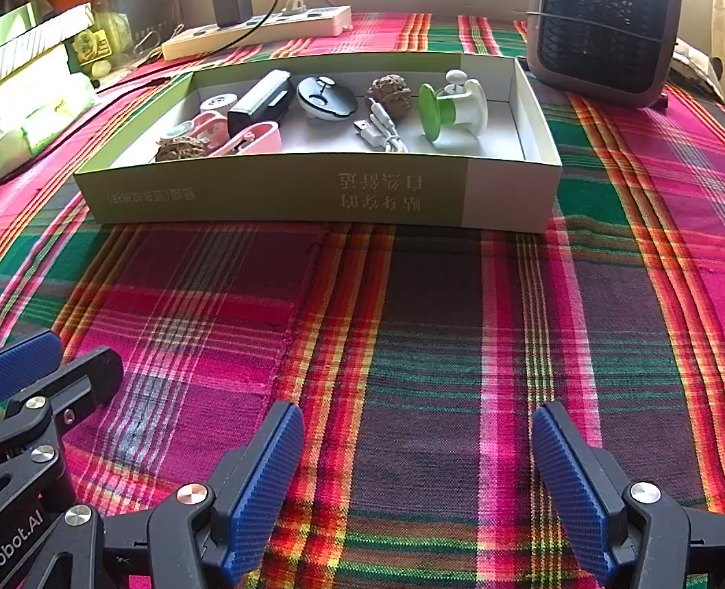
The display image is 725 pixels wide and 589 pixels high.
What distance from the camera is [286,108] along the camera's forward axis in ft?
0.845

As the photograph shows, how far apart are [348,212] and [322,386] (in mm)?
78

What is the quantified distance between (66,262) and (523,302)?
23.4 cm

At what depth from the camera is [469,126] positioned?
217 millimetres

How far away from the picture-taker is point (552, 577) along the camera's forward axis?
0.085 m

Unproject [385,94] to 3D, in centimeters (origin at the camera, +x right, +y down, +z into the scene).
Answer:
(1.1, -11.8, 22.9)

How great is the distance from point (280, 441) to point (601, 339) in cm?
11.3

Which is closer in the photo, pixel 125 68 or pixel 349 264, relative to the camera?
pixel 349 264

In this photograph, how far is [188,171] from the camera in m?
0.172

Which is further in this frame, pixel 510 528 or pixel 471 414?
pixel 471 414

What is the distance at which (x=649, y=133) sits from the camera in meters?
0.236

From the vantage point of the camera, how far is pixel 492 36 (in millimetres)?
403

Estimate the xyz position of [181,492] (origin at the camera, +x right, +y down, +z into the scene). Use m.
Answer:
(-0.039, 0.040, 0.075)

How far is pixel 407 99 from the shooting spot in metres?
0.234

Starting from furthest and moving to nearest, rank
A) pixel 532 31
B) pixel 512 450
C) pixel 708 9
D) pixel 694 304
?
pixel 708 9, pixel 532 31, pixel 694 304, pixel 512 450

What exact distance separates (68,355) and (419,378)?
149 millimetres

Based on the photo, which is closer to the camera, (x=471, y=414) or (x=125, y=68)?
(x=471, y=414)

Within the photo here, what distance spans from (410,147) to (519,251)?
0.310 feet

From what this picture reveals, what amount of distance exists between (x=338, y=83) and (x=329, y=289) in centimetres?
18.1

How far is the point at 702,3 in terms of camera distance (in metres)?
0.367

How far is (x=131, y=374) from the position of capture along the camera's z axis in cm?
14.3

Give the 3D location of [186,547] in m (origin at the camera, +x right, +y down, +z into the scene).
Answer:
(-0.033, 0.044, 0.060)

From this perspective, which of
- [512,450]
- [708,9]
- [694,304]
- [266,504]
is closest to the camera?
[266,504]
